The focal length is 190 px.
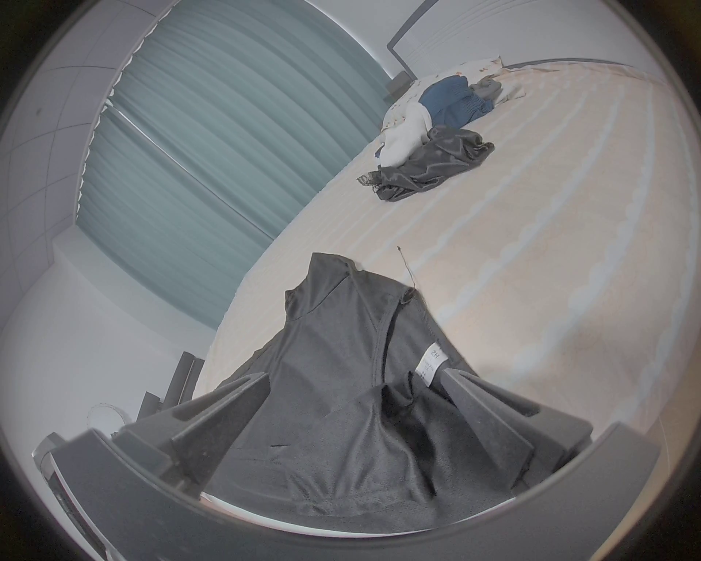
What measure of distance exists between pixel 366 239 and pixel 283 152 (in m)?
1.438

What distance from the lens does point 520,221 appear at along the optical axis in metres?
0.146

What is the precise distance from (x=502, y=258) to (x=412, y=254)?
0.363 ft

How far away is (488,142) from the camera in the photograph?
0.811 feet

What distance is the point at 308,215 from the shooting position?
3.109 ft

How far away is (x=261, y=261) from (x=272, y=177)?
2.411ft

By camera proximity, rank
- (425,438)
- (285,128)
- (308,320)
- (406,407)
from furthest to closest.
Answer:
(285,128), (308,320), (406,407), (425,438)

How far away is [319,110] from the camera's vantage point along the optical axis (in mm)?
1137

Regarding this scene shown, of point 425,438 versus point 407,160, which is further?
point 407,160

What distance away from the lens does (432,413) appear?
109 millimetres

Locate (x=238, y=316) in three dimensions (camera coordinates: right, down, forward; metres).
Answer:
(-0.526, 0.167, 0.804)

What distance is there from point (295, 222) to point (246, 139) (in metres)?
0.885

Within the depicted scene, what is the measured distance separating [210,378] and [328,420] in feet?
2.487

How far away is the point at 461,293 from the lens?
0.525 ft

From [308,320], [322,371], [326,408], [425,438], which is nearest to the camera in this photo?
[425,438]

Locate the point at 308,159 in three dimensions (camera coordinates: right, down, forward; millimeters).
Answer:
(-334, -970, 1340)

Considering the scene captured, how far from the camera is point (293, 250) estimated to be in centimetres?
71.8

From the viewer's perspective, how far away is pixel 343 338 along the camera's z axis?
0.754 ft

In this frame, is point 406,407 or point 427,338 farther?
point 427,338

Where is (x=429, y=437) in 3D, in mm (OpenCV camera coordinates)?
(54, 106, 99)

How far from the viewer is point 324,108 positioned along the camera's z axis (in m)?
1.133

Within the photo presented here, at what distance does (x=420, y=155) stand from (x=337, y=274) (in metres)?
0.263

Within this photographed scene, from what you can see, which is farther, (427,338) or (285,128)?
(285,128)
